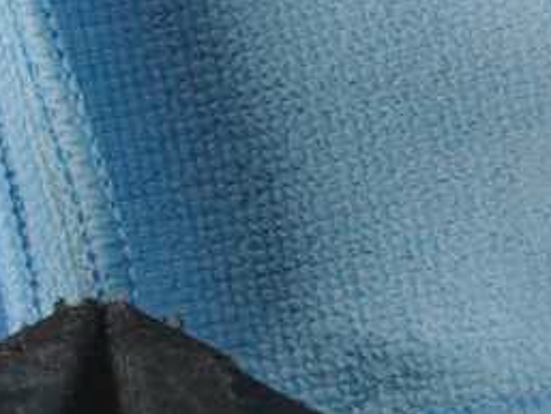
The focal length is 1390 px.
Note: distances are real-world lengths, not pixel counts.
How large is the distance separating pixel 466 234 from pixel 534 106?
0.02 meters

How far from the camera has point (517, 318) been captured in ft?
0.57

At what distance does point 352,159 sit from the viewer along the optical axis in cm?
17.3

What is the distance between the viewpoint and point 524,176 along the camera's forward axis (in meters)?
0.17

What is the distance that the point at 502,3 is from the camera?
0.18 metres

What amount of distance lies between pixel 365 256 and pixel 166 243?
0.02 metres

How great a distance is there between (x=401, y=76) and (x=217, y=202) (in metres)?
0.03

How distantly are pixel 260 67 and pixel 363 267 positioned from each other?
1.08 inches

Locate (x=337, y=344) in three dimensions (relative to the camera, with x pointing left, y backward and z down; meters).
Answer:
(-0.008, -0.170, 0.017)

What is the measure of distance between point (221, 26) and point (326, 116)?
17 millimetres

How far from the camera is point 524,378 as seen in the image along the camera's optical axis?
0.17m

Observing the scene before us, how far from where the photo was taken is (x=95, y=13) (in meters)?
0.17

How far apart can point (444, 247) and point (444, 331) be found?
0.40 inches

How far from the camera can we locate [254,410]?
0.329 ft

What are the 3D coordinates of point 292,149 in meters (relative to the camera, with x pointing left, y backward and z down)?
(-0.002, -0.173, -0.007)

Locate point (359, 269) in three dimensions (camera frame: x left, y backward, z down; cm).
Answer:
(-1.0, -17.1, 0.8)

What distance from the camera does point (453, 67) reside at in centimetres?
17.5

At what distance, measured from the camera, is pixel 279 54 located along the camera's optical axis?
0.570 ft
